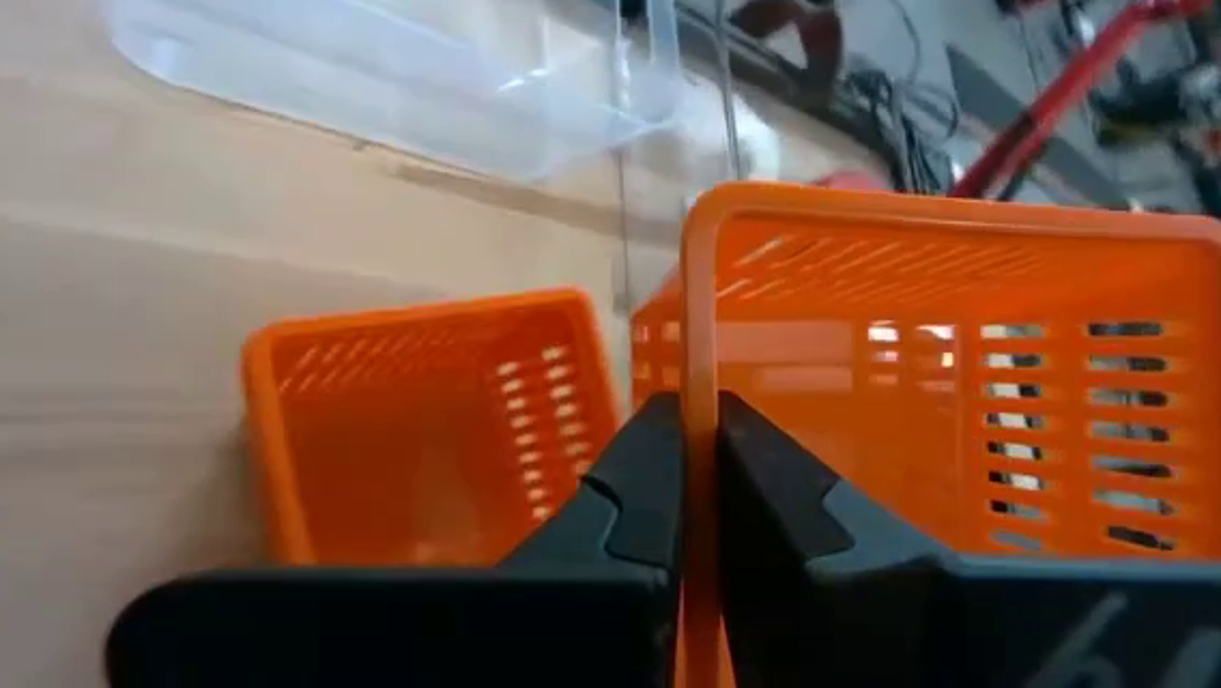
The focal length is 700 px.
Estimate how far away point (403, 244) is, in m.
0.28
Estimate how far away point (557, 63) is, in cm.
36.5
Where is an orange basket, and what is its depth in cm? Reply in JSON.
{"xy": [435, 420], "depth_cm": 26.9}
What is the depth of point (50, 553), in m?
0.18
